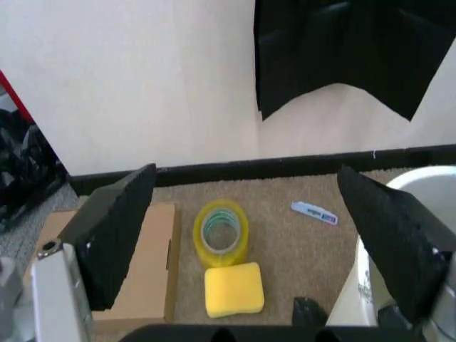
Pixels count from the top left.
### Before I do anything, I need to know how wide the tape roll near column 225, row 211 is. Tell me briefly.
119 mm

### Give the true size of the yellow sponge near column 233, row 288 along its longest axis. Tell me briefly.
111 mm.

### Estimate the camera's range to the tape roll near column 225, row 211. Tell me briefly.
Roughly 528 mm from the viewpoint.

